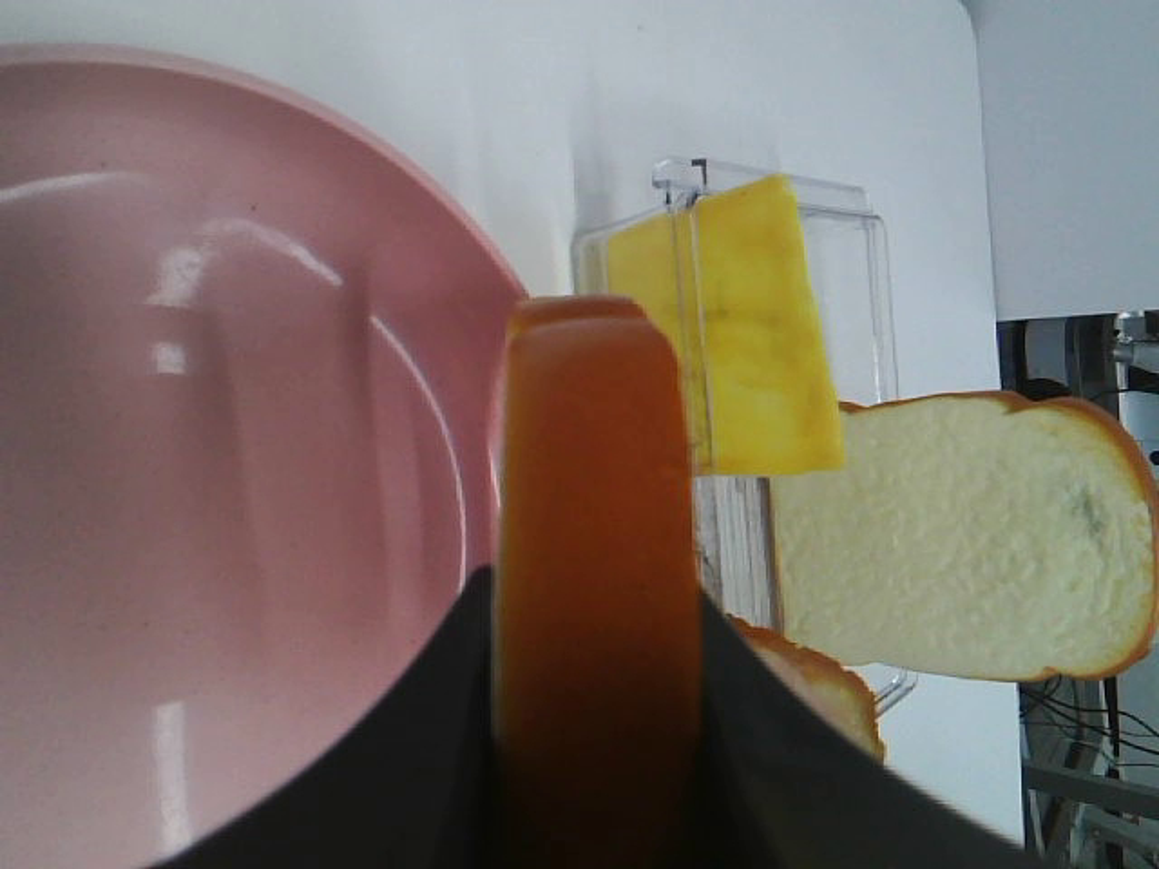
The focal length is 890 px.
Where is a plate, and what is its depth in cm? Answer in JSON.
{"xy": [256, 315], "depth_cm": 20.6}
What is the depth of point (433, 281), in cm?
22.9
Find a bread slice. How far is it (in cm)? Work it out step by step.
Location: (980, 542)
Endpoints: (965, 395), (965, 676)
Apparent span = 676 − 395 = 281 px
Physical span ≈ 10.0 cm
Distance = focal length × physical span / apparent span = 890 × 10.0 / 281 = 31.7 cm
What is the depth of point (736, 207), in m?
0.247
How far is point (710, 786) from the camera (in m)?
0.074
